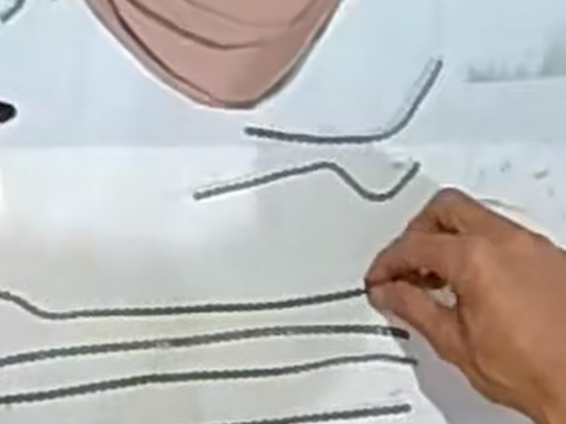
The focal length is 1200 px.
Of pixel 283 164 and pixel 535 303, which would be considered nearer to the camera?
pixel 535 303

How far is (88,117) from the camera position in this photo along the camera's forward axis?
675 millimetres

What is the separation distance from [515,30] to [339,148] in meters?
0.125

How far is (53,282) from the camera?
0.668 meters

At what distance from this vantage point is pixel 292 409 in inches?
26.47

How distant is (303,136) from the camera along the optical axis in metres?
0.682

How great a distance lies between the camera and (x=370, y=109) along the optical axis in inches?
26.99

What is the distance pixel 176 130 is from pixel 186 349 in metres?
0.123

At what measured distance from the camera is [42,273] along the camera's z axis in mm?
668

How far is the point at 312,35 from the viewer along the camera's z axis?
678mm

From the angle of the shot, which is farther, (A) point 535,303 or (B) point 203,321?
(B) point 203,321

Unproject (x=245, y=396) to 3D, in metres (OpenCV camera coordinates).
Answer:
(-0.021, 0.102, 0.669)

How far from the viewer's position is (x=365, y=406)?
26.62 inches

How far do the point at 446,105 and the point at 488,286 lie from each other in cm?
13.8

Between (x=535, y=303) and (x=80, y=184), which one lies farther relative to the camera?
(x=80, y=184)

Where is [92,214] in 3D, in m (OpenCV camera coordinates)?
(-0.106, 0.001, 0.674)

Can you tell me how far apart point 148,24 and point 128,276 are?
142 mm

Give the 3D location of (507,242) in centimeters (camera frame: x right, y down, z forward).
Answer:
(11.4, 1.5, 61.3)

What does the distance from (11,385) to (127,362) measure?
2.47 inches

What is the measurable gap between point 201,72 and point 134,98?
0.041m

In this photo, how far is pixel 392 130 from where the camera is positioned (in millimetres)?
687
